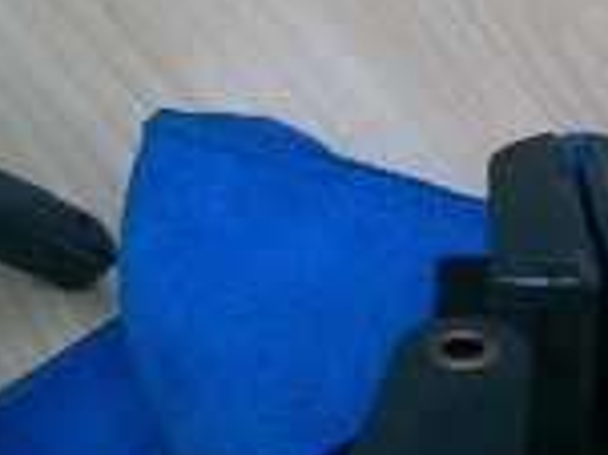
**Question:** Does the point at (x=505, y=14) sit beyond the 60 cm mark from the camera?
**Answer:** No.

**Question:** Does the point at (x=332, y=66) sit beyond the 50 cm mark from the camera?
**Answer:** No.

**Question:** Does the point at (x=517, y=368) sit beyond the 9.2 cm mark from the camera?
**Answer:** No.

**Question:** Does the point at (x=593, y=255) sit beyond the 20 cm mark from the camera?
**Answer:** No.

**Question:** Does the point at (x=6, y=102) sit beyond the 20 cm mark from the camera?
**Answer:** Yes.

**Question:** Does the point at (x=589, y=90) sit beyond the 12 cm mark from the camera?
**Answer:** Yes.

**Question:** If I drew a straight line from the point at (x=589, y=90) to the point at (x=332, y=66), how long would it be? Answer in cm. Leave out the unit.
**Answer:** 7.7

